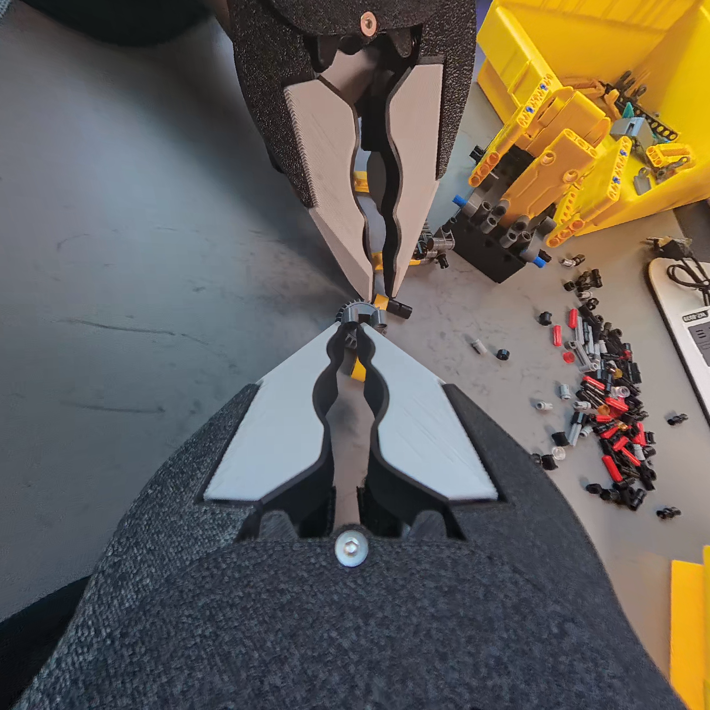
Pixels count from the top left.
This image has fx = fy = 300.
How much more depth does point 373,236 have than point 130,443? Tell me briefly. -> It's 7.3 centimeters deeper.
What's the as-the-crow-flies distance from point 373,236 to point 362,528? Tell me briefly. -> That's roughly 17.2 centimeters.
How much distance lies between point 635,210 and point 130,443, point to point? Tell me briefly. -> Approximately 38.1 centimeters.
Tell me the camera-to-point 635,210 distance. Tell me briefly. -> It's about 24.5 centimeters away.
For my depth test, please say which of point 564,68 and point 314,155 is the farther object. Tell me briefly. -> Point 564,68 is the more distant one.
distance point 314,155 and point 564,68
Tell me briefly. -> approx 39.6 centimeters
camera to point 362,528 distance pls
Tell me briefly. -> Around 14.0 centimeters.
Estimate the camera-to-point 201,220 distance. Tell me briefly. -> It's roughly 16.7 centimeters from the lens.
